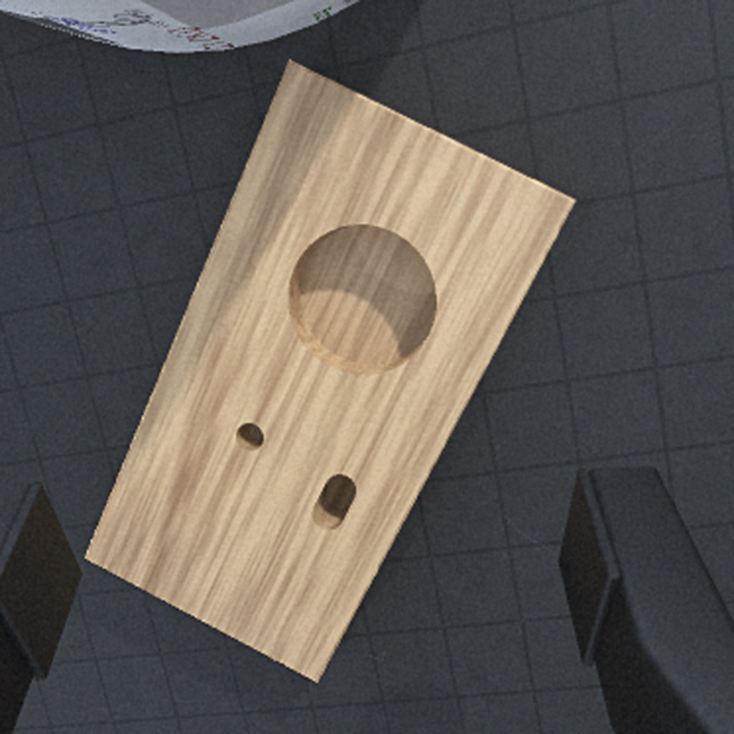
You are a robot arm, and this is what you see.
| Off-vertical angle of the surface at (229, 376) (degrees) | 90 |
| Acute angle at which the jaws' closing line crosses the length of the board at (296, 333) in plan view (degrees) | 63 |
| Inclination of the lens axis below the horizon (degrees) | 74 |
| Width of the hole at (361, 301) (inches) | 1 |
